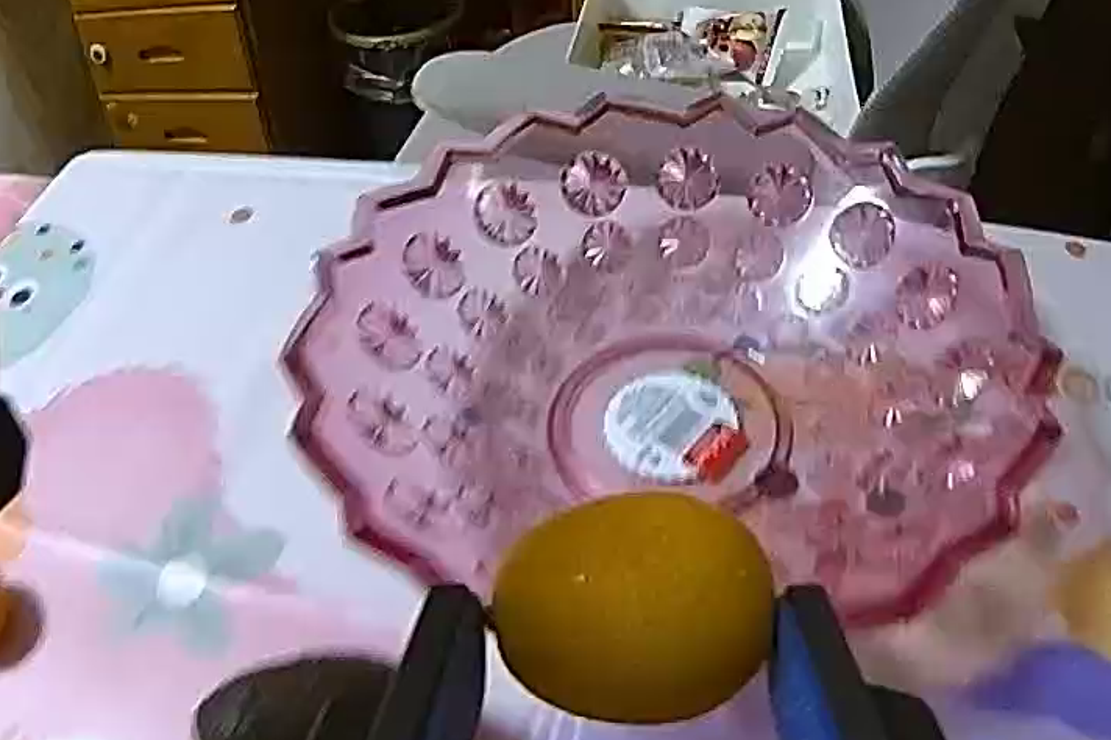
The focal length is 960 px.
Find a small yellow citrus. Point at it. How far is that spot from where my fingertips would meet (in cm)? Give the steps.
Where the fingertips would meet: at (634, 623), depth ≈ 12.9 cm
Small yellow citrus: at (634, 608), depth ≈ 11.0 cm
Forward = object depth - fingertip depth = 11.0 - 12.9 = -1.9 cm
Right of the fingertips ≈ 0.0 cm
Down from the fingertips ≈ -0.7 cm
Total distance = √(forward² + right² + down²) = √((-1.9)² + 0.0² + (-0.7)²) = 2.0 cm
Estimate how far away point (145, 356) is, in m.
0.41
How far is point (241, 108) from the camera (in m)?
1.36
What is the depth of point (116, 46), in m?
1.28
